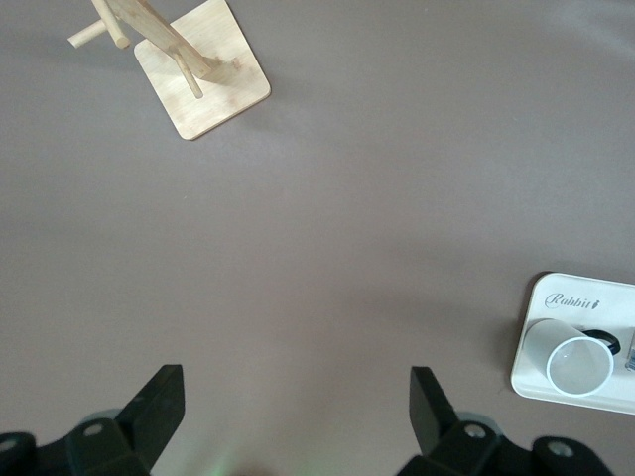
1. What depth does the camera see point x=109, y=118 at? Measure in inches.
about 24.0 inches
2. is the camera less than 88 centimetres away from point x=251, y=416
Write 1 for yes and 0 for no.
1
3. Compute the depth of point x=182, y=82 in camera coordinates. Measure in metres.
about 0.592 metres
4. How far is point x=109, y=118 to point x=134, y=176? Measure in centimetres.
about 9.7 centimetres
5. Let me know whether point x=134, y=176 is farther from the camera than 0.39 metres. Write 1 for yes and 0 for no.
1
